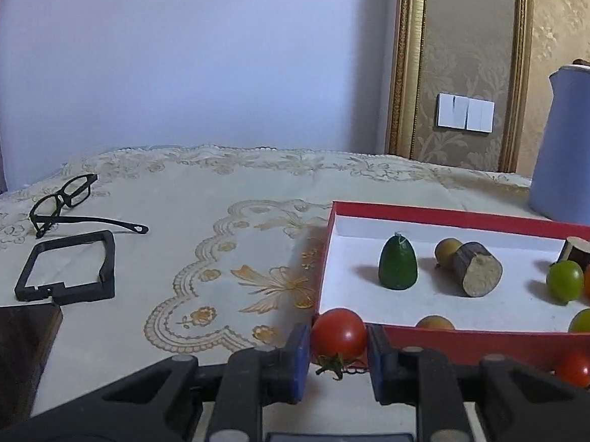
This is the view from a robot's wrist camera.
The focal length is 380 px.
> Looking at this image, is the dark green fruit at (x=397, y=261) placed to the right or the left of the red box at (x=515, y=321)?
Left.
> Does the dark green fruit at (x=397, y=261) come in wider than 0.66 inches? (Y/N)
Y.
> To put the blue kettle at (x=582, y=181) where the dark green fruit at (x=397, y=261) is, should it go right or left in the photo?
Left.
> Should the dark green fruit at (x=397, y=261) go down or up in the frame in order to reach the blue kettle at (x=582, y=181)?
Up.
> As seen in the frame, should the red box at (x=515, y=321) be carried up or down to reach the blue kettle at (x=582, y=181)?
Up.
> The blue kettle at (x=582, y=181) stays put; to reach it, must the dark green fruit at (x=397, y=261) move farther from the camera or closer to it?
Farther.
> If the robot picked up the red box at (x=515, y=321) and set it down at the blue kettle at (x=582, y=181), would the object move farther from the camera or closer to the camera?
Farther.
